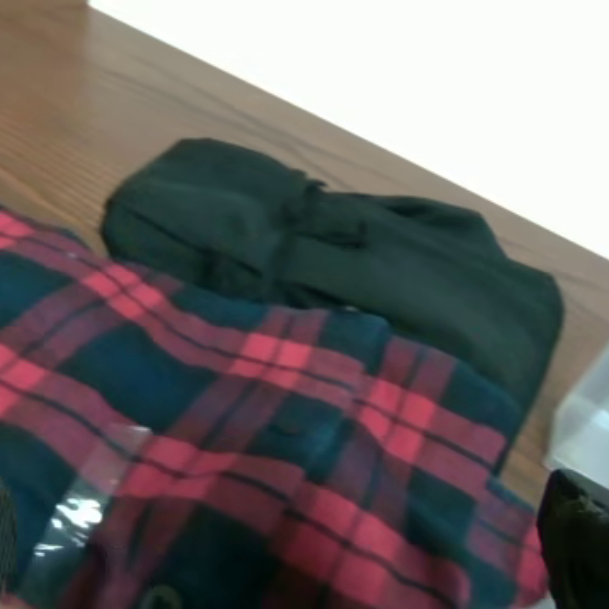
Query: would 0.6m of forward travel leave the gripper short of the black garment located at (221, 218)
Result: No
Query: Identify whether the black garment located at (221, 218) is left or right of the gripper in the image. Tell me briefly.
Result: Left, as far as I can tell.
